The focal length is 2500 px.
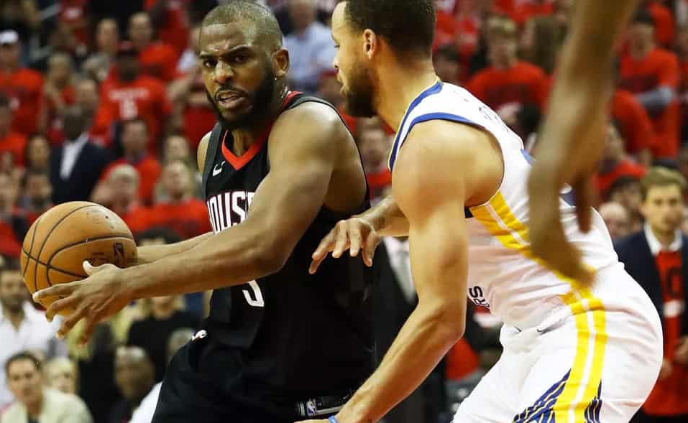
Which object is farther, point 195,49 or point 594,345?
point 195,49

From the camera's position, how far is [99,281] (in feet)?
22.8

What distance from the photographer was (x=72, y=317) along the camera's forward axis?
679 cm

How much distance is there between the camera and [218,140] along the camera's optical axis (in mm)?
8656

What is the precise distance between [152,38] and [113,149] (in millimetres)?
3454

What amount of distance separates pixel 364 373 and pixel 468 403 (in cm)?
87

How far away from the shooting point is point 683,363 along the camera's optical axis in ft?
42.6

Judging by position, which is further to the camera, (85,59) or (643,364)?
(85,59)

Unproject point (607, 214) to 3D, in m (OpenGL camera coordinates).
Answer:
(1.57, -0.02, -14.92)

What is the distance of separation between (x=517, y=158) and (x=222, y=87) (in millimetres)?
1378

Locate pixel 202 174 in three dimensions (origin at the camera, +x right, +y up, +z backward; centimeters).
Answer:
(-50, 13, -883)

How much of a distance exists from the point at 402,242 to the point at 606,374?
25.6ft

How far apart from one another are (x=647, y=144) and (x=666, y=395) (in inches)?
249

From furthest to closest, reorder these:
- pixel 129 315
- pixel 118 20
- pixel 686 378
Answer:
pixel 118 20 > pixel 129 315 > pixel 686 378

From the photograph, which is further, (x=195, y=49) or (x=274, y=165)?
(x=195, y=49)

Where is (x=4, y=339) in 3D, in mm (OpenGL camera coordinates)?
(-2259, -852, -16652)

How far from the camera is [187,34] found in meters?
26.7

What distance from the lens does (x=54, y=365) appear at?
51.2 ft

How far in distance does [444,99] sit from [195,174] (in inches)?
539

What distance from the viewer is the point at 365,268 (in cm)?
833

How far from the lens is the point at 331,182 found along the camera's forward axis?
8134mm

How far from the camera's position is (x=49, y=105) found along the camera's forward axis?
26084 millimetres

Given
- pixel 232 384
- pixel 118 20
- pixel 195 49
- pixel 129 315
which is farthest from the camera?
pixel 118 20
